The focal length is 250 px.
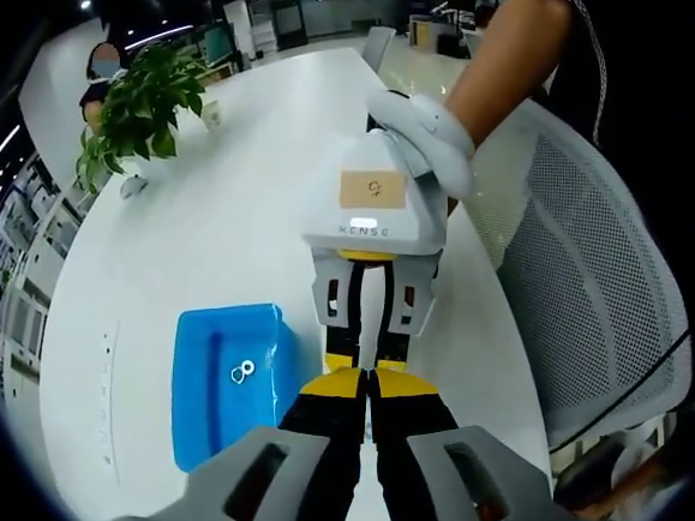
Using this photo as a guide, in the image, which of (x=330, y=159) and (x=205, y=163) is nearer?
(x=330, y=159)

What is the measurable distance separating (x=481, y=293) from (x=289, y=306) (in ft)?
0.687

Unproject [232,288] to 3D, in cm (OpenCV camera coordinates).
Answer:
(-14.5, 3.6, 29.4)

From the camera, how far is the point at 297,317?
0.262 meters

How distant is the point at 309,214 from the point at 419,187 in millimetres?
47

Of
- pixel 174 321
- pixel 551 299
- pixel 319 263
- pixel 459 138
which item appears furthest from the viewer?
pixel 174 321

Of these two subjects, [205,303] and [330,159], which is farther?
[205,303]

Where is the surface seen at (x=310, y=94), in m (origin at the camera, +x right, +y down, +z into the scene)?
(-0.121, -0.496, 0.638)

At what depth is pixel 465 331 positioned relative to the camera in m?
0.225

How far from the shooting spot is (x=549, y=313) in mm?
229

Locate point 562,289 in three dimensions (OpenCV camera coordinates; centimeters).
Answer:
(24.3, 3.6, 21.1)

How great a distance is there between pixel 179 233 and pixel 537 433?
22.31 inches

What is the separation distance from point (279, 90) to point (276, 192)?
613 millimetres

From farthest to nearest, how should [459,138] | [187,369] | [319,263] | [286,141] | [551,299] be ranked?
1. [286,141]
2. [551,299]
3. [187,369]
4. [319,263]
5. [459,138]

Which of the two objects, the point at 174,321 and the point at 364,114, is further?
the point at 364,114

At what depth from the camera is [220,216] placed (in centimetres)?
37.3

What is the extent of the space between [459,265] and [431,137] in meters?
0.210

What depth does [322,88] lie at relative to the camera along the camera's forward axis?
66.1 cm

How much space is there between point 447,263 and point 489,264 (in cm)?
5.2

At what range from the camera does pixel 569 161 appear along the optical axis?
0.184 m

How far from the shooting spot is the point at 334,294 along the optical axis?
6.90 inches

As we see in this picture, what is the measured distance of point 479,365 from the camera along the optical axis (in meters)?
0.204

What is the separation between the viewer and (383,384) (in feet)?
0.298
